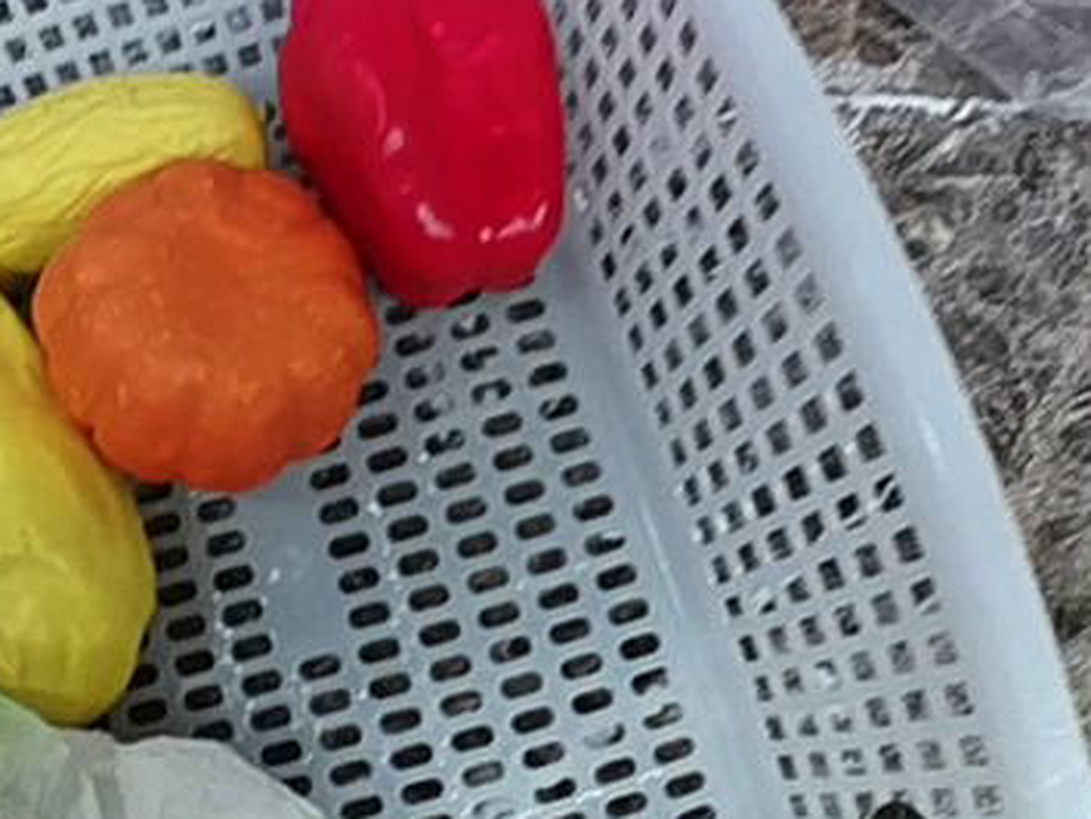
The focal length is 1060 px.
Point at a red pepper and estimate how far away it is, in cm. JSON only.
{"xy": [418, 72], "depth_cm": 24.4}
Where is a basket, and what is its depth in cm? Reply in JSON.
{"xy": [644, 588], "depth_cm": 26.1}
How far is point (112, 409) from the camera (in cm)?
22.4
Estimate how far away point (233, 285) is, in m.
0.233
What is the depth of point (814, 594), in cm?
21.1
